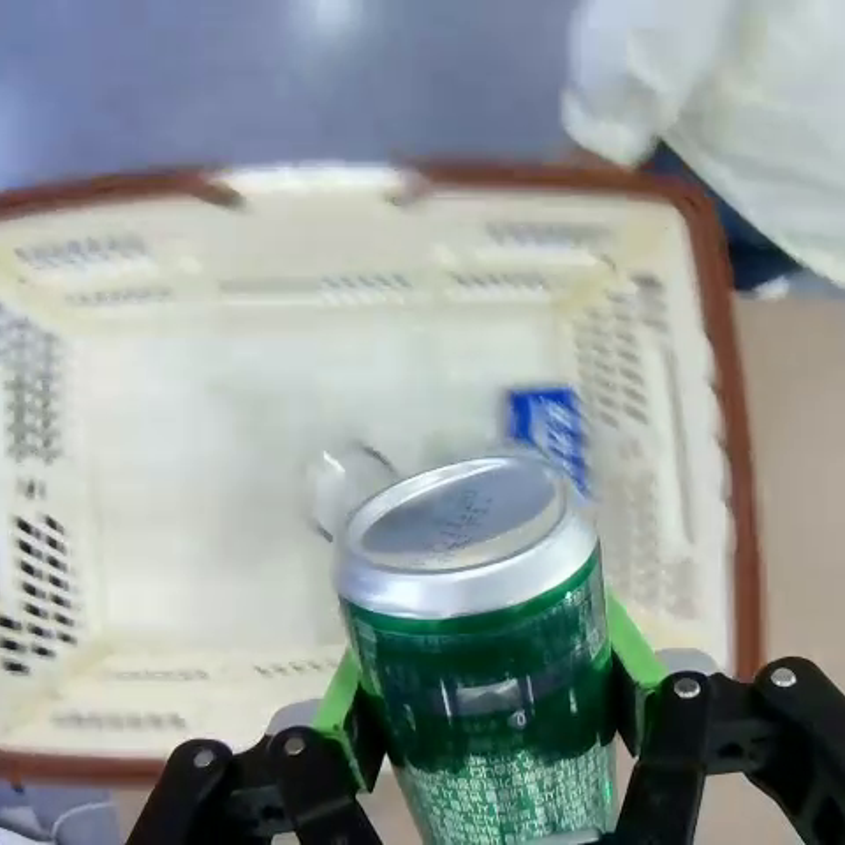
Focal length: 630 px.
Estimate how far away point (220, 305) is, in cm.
40.8
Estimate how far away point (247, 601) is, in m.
0.417
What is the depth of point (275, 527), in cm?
42.4
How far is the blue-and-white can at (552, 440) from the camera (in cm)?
43.8
